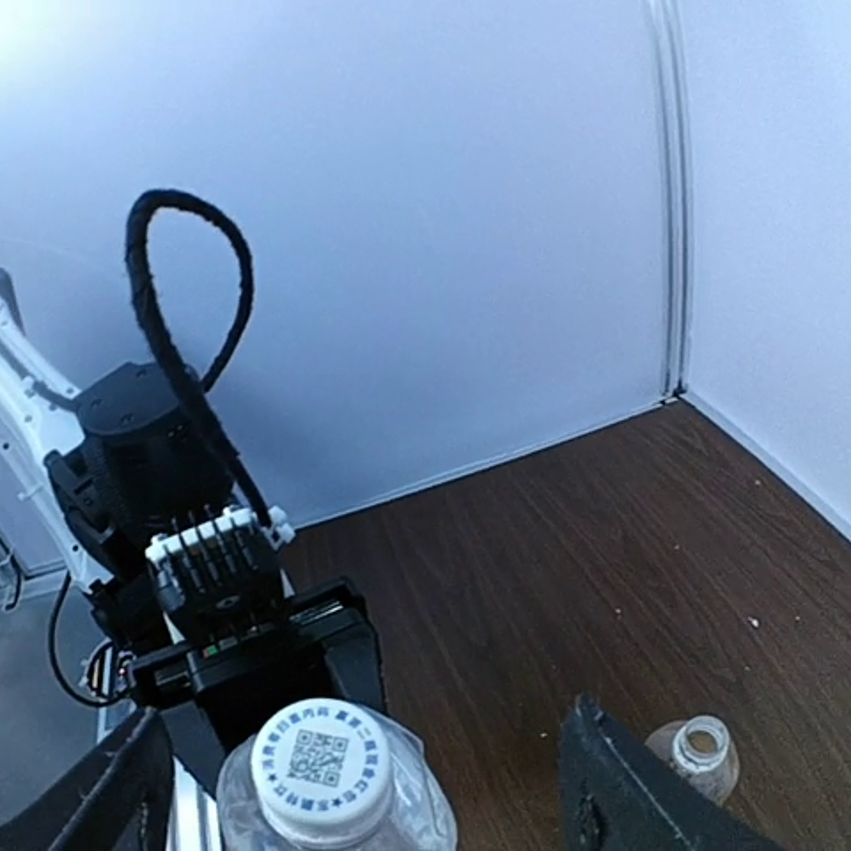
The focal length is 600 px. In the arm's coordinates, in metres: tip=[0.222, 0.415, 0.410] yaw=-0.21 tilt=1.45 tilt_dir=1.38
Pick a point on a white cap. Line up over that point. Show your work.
White cap: pixel (321, 752)
Where the gripper would land: (388, 796)
Gap right in the picture ≈ -0.013 m
Gap up in the picture ≈ 0.009 m
Picture right, in the arm's axes = (cos(yaw), sin(yaw)) = (cos(-0.21), sin(-0.21)) = (0.978, -0.208)
Picture up, in the arm's axes = (-sin(yaw), cos(yaw)) = (0.208, 0.978)
Move = gap right × picture right + gap up × picture up = -0.013 × (0.978, -0.208) + 0.009 × (0.208, 0.978) = (-0.011, 0.012) m
New position = tip + move = (0.222, 0.415) + (-0.011, 0.012) = (0.211, 0.427) m
Distance to move = √((-0.011)² + 0.012²) = 0.016 m
Lined up before moving (within 0.02 m)? 0.016 < 0.02, so yes
